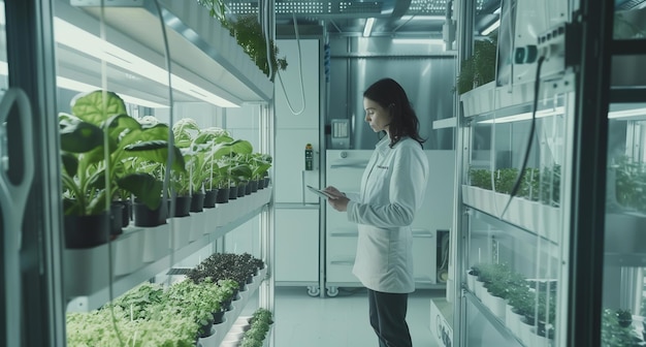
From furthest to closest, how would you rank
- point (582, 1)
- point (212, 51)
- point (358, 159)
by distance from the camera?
point (358, 159)
point (212, 51)
point (582, 1)

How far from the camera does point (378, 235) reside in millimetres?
2303

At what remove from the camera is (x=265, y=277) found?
8.41 feet

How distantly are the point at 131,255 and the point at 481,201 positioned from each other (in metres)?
1.66

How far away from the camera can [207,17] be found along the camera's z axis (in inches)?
48.0

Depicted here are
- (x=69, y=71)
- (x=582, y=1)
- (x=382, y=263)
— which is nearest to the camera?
(x=582, y=1)

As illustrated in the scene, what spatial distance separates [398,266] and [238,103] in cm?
125

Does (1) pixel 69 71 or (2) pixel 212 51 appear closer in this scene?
(2) pixel 212 51

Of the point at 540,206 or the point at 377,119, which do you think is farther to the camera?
the point at 377,119

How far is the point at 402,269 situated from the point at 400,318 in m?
0.25

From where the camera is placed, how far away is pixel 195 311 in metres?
1.51

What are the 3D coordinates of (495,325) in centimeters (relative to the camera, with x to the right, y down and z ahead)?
(75, 66, 193)

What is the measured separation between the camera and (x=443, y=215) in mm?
4141

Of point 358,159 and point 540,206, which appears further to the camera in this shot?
point 358,159

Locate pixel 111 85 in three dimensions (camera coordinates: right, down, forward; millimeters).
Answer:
(-855, -358, 1803)

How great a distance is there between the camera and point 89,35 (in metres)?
1.01

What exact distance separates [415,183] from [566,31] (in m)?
1.23

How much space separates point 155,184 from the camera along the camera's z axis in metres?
0.89

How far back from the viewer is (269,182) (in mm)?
2564

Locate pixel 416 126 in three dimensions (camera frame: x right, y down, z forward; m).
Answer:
(0.50, -0.25, 2.37)

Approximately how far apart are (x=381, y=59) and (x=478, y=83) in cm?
278

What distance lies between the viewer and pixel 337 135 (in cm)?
440

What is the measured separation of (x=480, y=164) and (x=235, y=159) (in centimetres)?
143
